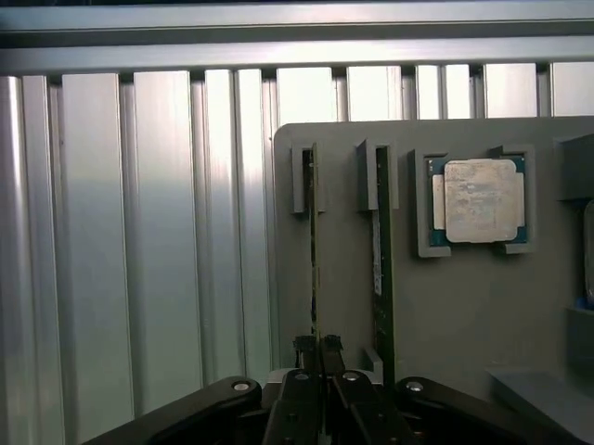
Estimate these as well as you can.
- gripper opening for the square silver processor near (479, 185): 1.5 in
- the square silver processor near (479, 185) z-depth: 7.3 in
